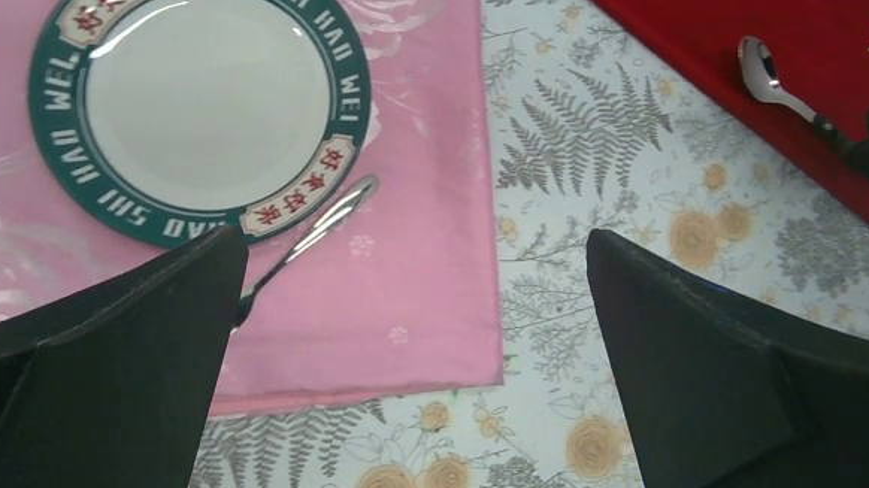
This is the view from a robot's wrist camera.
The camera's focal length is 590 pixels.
the green-rimmed plate located at (200, 91) left/right of gripper ... Left.
axial distance tip to the green-rimmed plate located at (200, 91) ... 19.3 cm.
